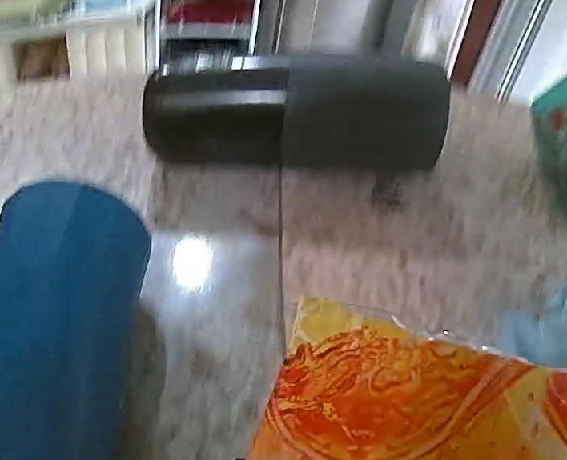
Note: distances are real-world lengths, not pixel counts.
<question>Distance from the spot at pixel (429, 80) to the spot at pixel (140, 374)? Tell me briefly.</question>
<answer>Around 8.9 inches, point to point.</answer>
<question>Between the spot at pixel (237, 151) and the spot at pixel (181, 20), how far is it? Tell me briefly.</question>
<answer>~55.0 inches</answer>
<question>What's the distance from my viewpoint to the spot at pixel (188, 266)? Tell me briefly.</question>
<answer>10.4 inches from the camera.</answer>
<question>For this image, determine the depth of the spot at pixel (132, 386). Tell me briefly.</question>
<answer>About 8.3 inches from the camera.</answer>
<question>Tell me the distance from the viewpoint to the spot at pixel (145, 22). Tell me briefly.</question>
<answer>Roughly 56.6 inches.</answer>
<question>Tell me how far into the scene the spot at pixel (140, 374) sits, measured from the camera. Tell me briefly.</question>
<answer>8.5 inches, roughly.</answer>
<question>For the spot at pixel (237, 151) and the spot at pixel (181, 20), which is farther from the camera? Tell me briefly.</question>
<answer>It would be the spot at pixel (181, 20).</answer>
